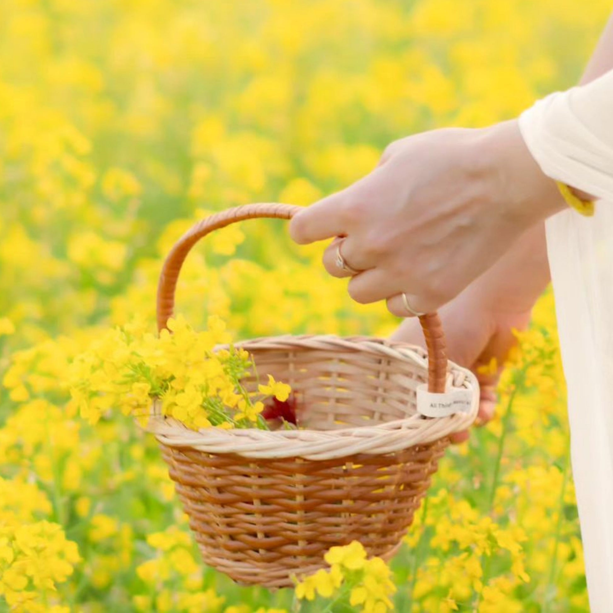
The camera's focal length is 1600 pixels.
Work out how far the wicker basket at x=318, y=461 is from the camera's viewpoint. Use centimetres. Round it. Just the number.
94

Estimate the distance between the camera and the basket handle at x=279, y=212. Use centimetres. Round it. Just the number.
98

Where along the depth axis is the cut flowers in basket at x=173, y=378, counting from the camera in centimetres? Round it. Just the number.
99

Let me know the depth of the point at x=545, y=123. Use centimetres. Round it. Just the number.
89

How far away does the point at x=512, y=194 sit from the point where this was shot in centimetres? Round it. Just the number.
90

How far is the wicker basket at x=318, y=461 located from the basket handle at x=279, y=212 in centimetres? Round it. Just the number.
16

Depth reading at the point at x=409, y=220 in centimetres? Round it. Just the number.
91

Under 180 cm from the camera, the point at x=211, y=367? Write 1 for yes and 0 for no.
1

